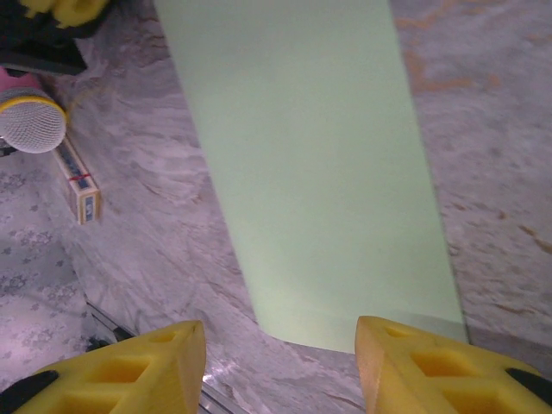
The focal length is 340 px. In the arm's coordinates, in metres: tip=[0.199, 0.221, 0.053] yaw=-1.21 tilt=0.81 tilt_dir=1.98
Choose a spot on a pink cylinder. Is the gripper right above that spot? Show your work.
Pink cylinder: pixel (30, 121)
Going straight down, the gripper lands at: (363, 270)
Offset right in the image ≈ -0.292 m
Offset up in the image ≈ 0.015 m
Image right, in the arm's axes = (cos(yaw), sin(yaw)) = (cos(-1.21), sin(-1.21)) = (0.353, -0.936)
Image up, in the arm's axes = (-sin(yaw), cos(yaw)) = (0.936, 0.353)
Move = offset right * image right + offset up * image up = -0.292 * (0.353, -0.936) + 0.015 * (0.936, 0.353) = (-0.089, 0.279) m
New position = tip + move = (0.199, 0.221) + (-0.089, 0.279) = (0.110, 0.500) m
Length of the move = sqrt((-0.089)^2 + 0.279^2) = 0.293 m
Lined up (within 0.02 m)? 0.293 >= 0.02, so no
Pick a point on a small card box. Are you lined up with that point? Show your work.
Small card box: pixel (78, 185)
Going straight down, the gripper lands at: (363, 270)
Offset right in the image ≈ -0.283 m
Offset up in the image ≈ -0.046 m (measured parallel to the ground, though from here the point appears above the landing spot)
Image right, in the arm's axes = (cos(yaw), sin(yaw)) = (cos(-1.21), sin(-1.21)) = (0.353, -0.936)
Image up, in the arm's axes = (-sin(yaw), cos(yaw)) = (0.936, 0.353)
Move = offset right * image right + offset up * image up = -0.283 * (0.353, -0.936) + (-0.046) * (0.936, 0.353) = (-0.143, 0.249) m
New position = tip + move = (0.199, 0.221) + (-0.143, 0.249) = (0.056, 0.470) m
Length of the move = sqrt((-0.143)^2 + 0.249^2) = 0.287 m
Lined up (within 0.02 m)? 0.287 >= 0.02, so no
